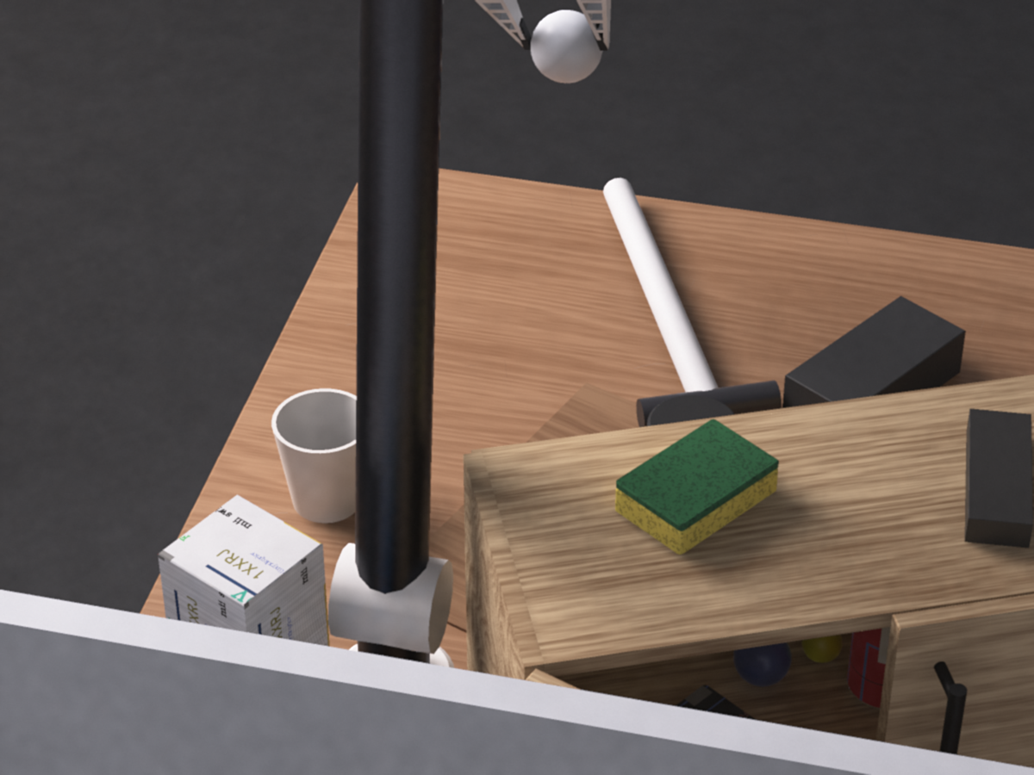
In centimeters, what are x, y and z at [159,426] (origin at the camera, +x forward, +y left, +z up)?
(310.4, 43.7, -4.8)

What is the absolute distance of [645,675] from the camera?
69.05 inches

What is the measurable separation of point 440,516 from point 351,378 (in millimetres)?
180

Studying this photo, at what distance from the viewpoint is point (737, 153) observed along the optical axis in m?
3.562

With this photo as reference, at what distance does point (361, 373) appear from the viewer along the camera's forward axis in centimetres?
158.2

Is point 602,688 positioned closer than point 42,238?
Yes

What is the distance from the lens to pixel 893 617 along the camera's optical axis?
1.515m

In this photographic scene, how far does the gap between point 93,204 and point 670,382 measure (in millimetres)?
1624

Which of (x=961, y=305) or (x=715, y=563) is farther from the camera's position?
(x=961, y=305)

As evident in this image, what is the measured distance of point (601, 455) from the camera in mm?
1627

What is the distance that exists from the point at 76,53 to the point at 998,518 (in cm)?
247.9

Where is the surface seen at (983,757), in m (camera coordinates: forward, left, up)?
(1.596, -0.294, -0.233)

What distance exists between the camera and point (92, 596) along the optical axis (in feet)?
9.430

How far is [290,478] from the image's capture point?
6.152ft

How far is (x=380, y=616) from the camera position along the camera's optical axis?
165.5 centimetres

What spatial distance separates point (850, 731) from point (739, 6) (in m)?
2.309

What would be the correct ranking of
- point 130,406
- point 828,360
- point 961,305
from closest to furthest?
point 828,360 → point 961,305 → point 130,406
